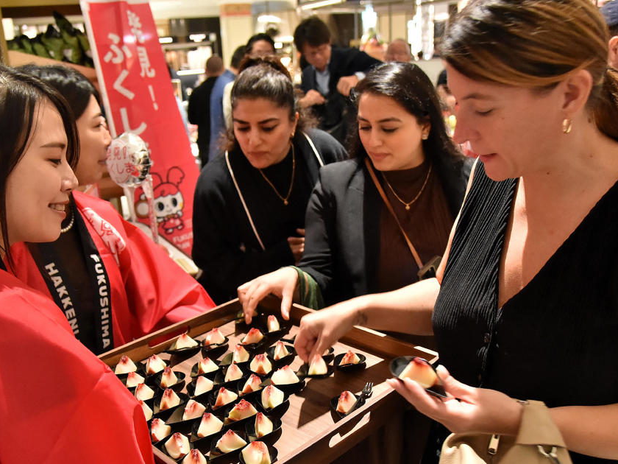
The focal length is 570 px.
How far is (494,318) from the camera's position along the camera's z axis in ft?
3.46

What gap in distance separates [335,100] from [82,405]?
369cm

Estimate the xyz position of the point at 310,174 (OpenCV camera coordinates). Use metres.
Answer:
(0.00, -0.23, 2.32)

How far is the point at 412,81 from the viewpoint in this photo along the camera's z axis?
1914 millimetres

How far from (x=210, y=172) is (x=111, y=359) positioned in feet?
3.53

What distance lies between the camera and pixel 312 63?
4.42 metres

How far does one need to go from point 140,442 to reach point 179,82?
8906mm

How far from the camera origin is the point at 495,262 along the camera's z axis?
3.61ft

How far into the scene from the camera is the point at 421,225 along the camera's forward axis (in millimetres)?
1881

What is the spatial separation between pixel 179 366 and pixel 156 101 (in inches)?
88.5

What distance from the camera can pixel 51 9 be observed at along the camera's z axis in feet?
11.0

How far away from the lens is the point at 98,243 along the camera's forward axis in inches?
64.8

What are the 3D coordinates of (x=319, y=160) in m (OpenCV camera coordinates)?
(0.04, -0.29, 2.36)

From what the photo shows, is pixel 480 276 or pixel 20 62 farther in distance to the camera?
pixel 20 62

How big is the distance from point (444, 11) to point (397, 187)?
4.92 meters

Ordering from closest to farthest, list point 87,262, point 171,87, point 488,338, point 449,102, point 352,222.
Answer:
1. point 488,338
2. point 87,262
3. point 352,222
4. point 171,87
5. point 449,102

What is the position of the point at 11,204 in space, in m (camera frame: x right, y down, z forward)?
(-0.52, -0.05, 0.97)

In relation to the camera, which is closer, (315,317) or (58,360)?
(58,360)

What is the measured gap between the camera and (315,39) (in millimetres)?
4267

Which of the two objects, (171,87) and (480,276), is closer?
(480,276)

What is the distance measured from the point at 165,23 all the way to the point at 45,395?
1203cm

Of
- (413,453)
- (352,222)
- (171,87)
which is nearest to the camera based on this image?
(413,453)

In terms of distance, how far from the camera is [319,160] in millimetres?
2361
